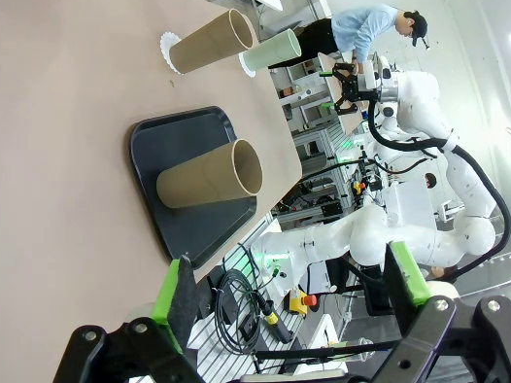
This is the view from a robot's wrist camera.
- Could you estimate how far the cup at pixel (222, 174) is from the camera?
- Around 19.2 in.
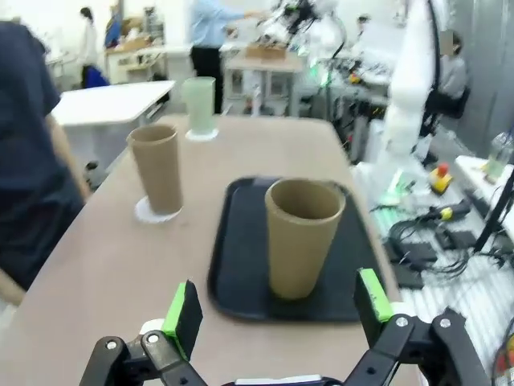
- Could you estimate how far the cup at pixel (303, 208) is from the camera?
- Around 14.6 in.
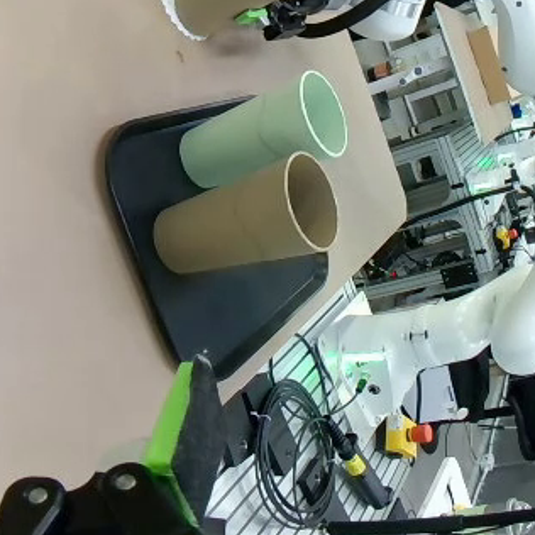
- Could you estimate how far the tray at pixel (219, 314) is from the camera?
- Around 24.2 in.
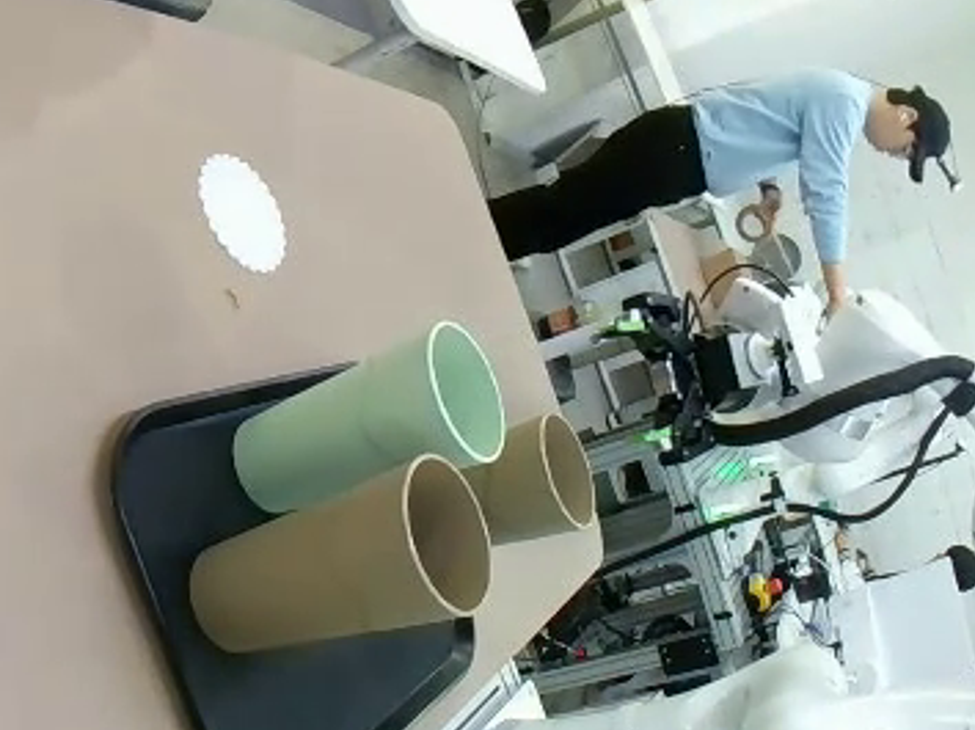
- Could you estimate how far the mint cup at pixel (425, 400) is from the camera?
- Around 21.8 in.
